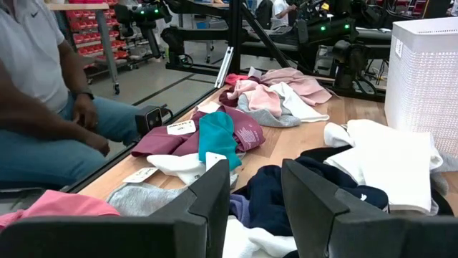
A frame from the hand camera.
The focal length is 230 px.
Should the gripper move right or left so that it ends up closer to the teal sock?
left
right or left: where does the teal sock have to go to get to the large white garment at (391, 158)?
right
